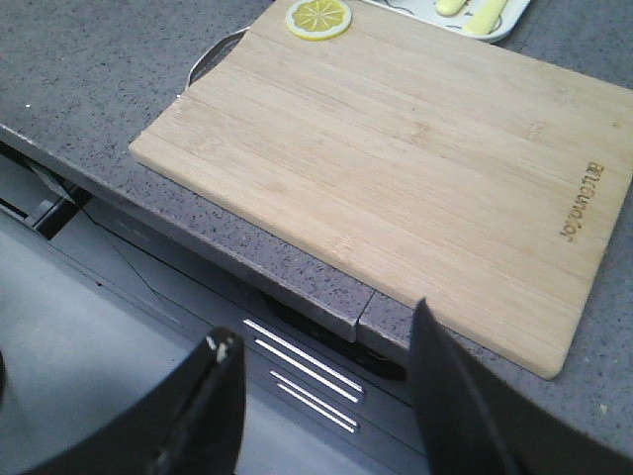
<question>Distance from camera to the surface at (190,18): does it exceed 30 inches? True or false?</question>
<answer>False</answer>
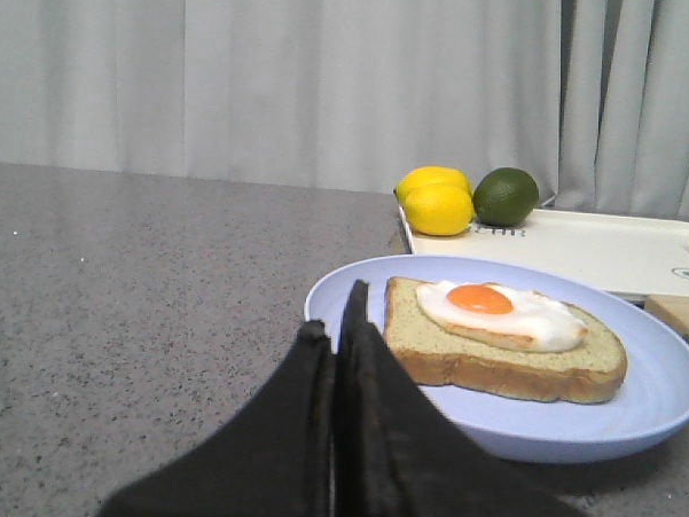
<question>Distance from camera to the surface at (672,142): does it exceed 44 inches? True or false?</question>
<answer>False</answer>
